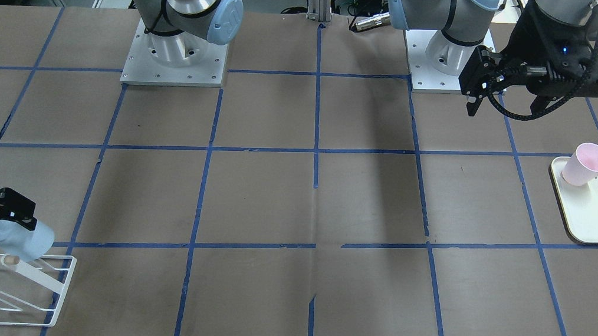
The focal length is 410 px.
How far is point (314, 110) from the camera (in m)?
1.029
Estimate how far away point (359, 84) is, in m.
1.086
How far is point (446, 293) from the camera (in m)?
0.817
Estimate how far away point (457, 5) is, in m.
0.937
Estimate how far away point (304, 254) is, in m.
0.840
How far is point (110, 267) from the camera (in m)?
0.811
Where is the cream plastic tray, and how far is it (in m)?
(587, 217), 0.910 m
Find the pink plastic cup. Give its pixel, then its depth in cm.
(588, 160), 94.0 cm
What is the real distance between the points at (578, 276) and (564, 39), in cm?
60.4
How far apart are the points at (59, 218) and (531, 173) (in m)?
1.040
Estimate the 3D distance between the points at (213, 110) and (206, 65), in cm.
14.3
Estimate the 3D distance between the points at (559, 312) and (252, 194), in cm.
67.6
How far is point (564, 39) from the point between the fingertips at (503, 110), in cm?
16.1
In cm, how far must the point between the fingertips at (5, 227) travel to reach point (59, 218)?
17.0
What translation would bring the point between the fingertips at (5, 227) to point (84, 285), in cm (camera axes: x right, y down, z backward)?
6.6, 12.3, -10.5
